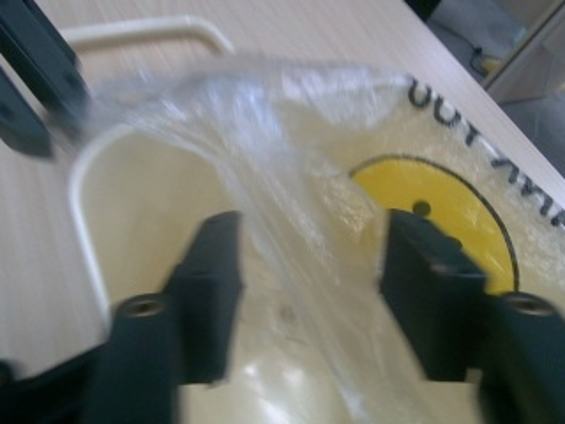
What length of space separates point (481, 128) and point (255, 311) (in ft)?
1.133

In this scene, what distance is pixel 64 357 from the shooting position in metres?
0.203

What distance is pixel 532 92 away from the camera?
1.752 metres

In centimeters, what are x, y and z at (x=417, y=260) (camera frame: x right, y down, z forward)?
(2.9, 1.0, 8.2)

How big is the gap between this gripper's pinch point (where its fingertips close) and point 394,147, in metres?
0.083

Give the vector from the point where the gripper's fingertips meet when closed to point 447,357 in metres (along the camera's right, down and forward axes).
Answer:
(0.025, 0.022, -0.036)

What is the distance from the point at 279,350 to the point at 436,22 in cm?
215.3

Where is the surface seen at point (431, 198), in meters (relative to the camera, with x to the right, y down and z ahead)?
(0.067, -0.006, 0.172)

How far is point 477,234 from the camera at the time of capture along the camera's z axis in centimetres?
16.6

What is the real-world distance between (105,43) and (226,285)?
332mm

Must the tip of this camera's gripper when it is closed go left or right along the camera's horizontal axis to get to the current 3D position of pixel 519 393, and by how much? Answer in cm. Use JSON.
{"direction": "right", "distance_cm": 2.6}

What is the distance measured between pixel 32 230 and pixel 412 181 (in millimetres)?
222

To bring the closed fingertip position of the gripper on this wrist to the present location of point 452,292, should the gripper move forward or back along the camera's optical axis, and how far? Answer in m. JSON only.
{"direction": "back", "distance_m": 0.040}

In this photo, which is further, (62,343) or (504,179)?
(62,343)

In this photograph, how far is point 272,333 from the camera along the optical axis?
9.47 inches

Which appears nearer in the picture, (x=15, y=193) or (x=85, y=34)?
(x=15, y=193)

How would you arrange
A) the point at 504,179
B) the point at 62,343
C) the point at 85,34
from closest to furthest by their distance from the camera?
the point at 504,179 → the point at 62,343 → the point at 85,34

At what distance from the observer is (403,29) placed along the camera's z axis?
1.644ft

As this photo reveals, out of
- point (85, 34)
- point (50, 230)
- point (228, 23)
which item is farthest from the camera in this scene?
point (228, 23)

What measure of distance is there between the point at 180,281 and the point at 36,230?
0.693 feet

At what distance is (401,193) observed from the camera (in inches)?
6.88

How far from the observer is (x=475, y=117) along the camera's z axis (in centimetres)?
44.2

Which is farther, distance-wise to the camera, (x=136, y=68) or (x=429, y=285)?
(x=136, y=68)

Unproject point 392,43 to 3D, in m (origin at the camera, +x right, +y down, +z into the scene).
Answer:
(0.136, -0.209, 0.474)

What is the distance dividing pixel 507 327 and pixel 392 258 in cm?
3.6

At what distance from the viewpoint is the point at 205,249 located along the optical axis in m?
0.082

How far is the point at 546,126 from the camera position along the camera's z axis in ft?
5.785
